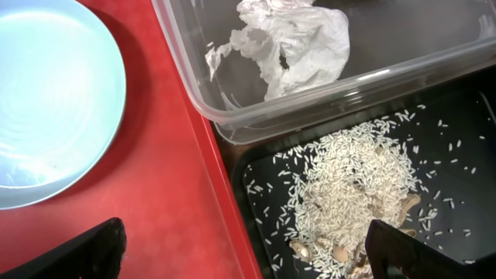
1. How much space is there between your fingertips and the light blue plate at (63, 74), in millimeters?
227
2. Based on this wrist cam shot, is the black tray at (459, 101) left of where the TCP is now?
No
3. Tell me the up/down offset of the black tray at (459, 101) relative to the end effector's line of sight in the wrist image. Give it in millimeters.
5 up
4. What is the remaining forward travel for the fingers to reach the black tray at (459, 101), in millimeters?
160
